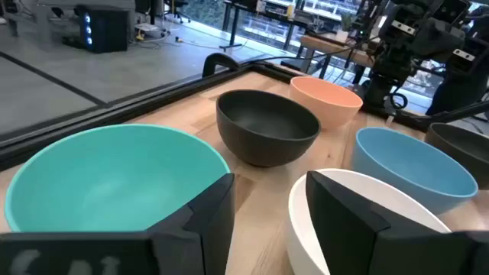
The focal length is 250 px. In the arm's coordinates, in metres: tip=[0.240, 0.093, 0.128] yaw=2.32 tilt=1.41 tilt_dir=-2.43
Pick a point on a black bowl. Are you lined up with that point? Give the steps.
Black bowl: at (269, 127)
Where the gripper would land if lowered vertically: below the image
Gap right in the image ~ 0.049 m
Gap up in the image ~ 0.278 m
Image right, in the arm's axes = (cos(yaw), sin(yaw)) = (cos(2.32), sin(2.32)) = (-0.681, 0.732)
Image up, in the arm's axes = (-sin(yaw), cos(yaw)) = (-0.732, -0.681)
Move = gap right * image right + gap up * image up = 0.049 * (-0.681, 0.732) + 0.278 * (-0.732, -0.681) = (-0.237, -0.153) m
Goal = tip + move = (0.240, 0.093) + (-0.237, -0.153) = (0.003, -0.060) m
Distance to move = sqrt((-0.237)**2 + (-0.153)**2) = 0.282 m
Lined up (within 0.02 m)? 0.282 >= 0.02, so no
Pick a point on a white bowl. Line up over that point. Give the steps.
White bowl: at (308, 262)
Where the gripper would land if lowered vertically: below the image
Gap right in the image ~ 0.052 m
Gap up in the image ~ 0.022 m
Image right, in the arm's axes = (cos(yaw), sin(yaw)) = (cos(2.32), sin(2.32)) = (-0.681, 0.732)
Image up, in the arm's axes = (-sin(yaw), cos(yaw)) = (-0.732, -0.681)
Move = gap right * image right + gap up * image up = 0.052 * (-0.681, 0.732) + 0.022 * (-0.732, -0.681) = (-0.052, 0.023) m
Goal = tip + move = (0.240, 0.093) + (-0.052, 0.023) = (0.188, 0.116) m
Distance to move = sqrt((-0.052)**2 + 0.023**2) = 0.057 m
Already lined up (within 0.02 m)? 0.057 >= 0.02, so no
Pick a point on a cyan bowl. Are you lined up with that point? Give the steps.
Cyan bowl: at (114, 176)
Where the gripper would land if lowered vertically: below the image
Gap right in the image ~ -0.116 m
Gap up in the image ~ 0.101 m
Image right, in the arm's axes = (cos(yaw), sin(yaw)) = (cos(2.32), sin(2.32)) = (-0.681, 0.732)
Image up, in the arm's axes = (-sin(yaw), cos(yaw)) = (-0.732, -0.681)
Move = gap right * image right + gap up * image up = -0.116 * (-0.681, 0.732) + 0.101 * (-0.732, -0.681) = (0.005, -0.154) m
Goal = tip + move = (0.240, 0.093) + (0.005, -0.154) = (0.245, -0.061) m
Distance to move = sqrt(0.005**2 + (-0.154)**2) = 0.154 m
Lined up (within 0.02 m)? 0.154 >= 0.02, so no
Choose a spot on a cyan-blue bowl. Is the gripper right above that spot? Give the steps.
Cyan-blue bowl: at (393, 156)
Where the gripper would land if lowered vertically: below the image
Gap right in the image ~ 0.253 m
Gap up in the image ~ 0.250 m
Image right, in the arm's axes = (cos(yaw), sin(yaw)) = (cos(2.32), sin(2.32)) = (-0.681, 0.732)
Image up, in the arm's axes = (-sin(yaw), cos(yaw)) = (-0.732, -0.681)
Move = gap right * image right + gap up * image up = 0.253 * (-0.681, 0.732) + 0.250 * (-0.732, -0.681) = (-0.355, 0.015) m
Goal = tip + move = (0.240, 0.093) + (-0.355, 0.015) = (-0.115, 0.108) m
Distance to move = sqrt((-0.355)**2 + 0.015**2) = 0.355 m
Lined up (within 0.02 m)? 0.355 >= 0.02, so no
